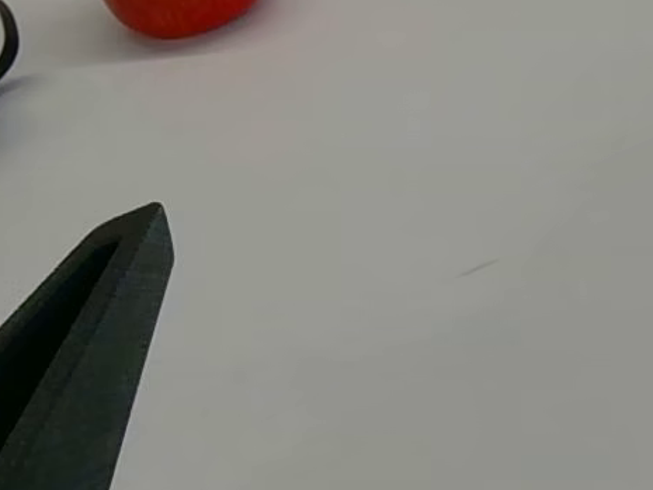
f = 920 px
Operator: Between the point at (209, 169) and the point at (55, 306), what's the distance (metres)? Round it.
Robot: 0.28 m
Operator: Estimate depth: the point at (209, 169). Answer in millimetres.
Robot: 384 mm
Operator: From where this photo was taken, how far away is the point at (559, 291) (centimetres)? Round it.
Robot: 30 cm
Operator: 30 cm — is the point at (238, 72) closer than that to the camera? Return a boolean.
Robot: false
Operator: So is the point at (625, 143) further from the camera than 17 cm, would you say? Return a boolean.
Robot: true
